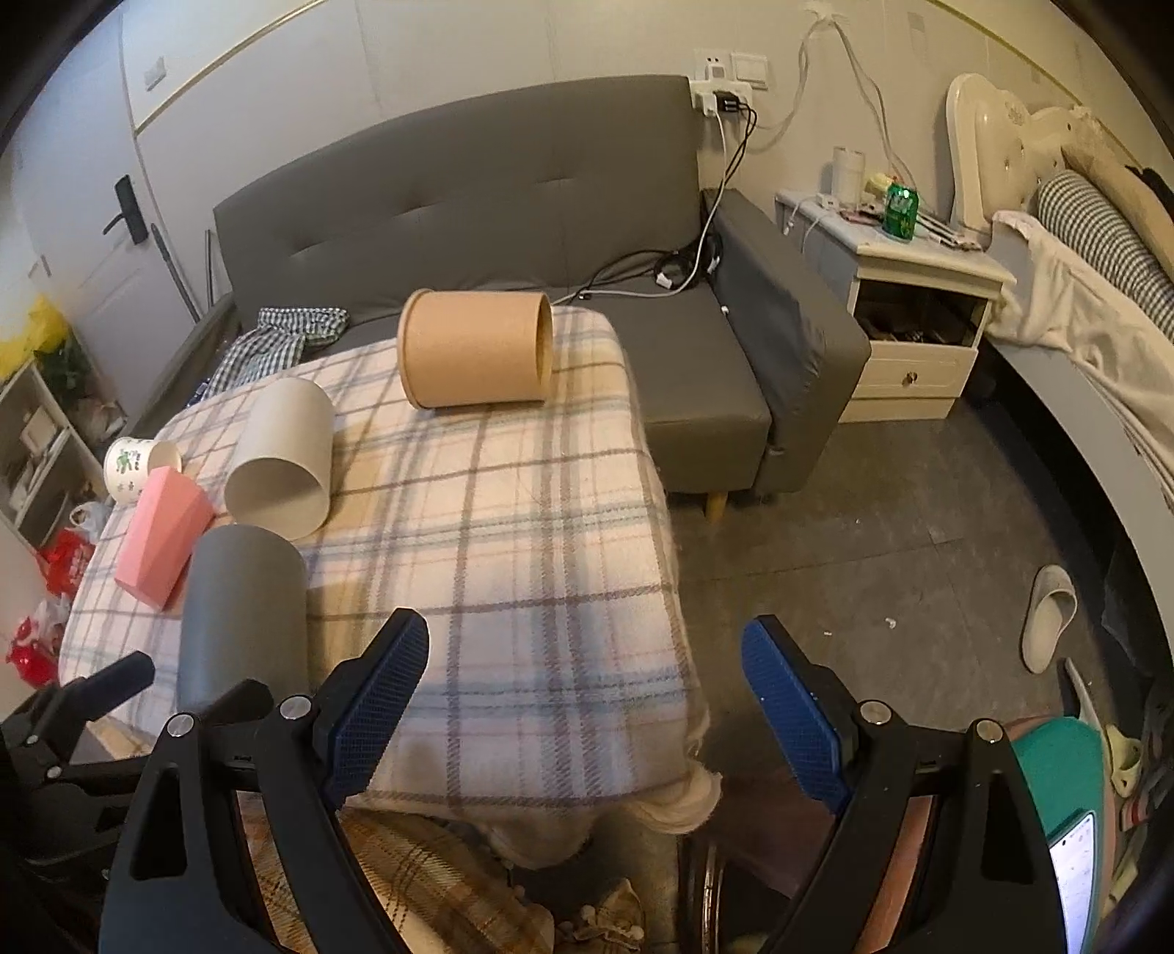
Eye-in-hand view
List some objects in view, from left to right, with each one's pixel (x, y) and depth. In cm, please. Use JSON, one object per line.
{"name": "gray cylinder", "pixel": [244, 610], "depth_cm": 15.5}
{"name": "white paper cup", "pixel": [278, 482], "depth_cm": 24.3}
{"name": "checkered cloth", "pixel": [279, 338], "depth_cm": 83.6}
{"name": "brown cardboard cylinder", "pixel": [456, 348], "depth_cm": 25.9}
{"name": "checkered cloth", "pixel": [559, 687], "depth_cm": 18.3}
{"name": "gray sofa", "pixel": [743, 377], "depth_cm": 63.7}
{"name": "white cylinder", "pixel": [848, 164], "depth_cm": 67.9}
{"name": "green soda can", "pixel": [902, 202], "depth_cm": 53.7}
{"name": "white nightstand", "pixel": [924, 306], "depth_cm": 91.5}

